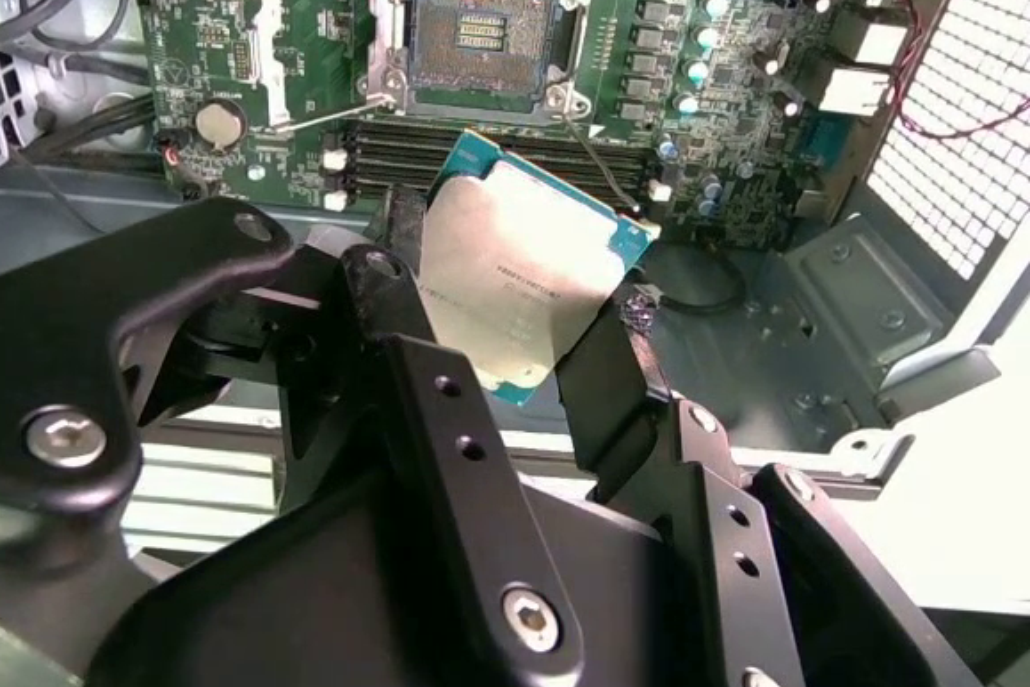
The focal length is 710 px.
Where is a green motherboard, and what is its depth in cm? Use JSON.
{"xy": [331, 32], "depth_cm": 29.5}
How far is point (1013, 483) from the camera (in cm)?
23.2
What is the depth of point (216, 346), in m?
0.11
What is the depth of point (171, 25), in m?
0.29
